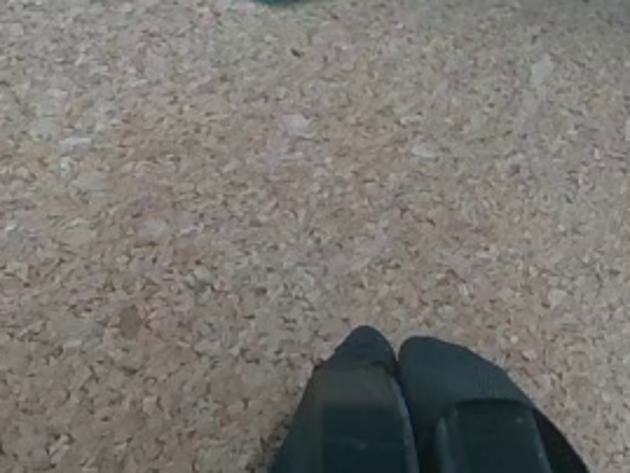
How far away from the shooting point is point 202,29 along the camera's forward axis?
14.8cm

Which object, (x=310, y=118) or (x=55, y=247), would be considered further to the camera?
(x=310, y=118)

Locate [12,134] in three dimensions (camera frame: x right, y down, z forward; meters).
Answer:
(-0.040, -0.013, 0.125)

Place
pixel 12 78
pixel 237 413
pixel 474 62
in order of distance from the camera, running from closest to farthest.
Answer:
pixel 237 413 → pixel 12 78 → pixel 474 62

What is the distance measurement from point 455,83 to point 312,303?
0.053 m

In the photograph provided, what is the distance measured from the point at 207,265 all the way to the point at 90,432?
27mm

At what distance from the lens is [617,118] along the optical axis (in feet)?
0.495

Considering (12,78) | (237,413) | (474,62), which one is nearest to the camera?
(237,413)

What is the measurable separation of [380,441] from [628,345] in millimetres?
54

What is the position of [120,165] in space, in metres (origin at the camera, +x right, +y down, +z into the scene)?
(-0.026, -0.009, 0.124)

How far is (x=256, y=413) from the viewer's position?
0.102 m

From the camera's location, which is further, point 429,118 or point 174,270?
point 429,118

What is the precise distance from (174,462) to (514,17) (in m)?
0.106

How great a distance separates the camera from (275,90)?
0.462 feet

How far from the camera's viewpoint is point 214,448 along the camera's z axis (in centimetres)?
9.8

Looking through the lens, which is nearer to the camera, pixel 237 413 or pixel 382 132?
pixel 237 413

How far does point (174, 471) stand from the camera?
96mm

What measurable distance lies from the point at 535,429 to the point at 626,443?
34mm

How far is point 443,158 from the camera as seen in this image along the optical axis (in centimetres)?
13.7

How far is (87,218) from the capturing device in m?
0.117

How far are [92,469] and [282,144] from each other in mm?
57

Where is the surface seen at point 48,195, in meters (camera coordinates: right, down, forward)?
(-0.034, -0.005, 0.119)

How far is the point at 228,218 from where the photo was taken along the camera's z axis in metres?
0.121
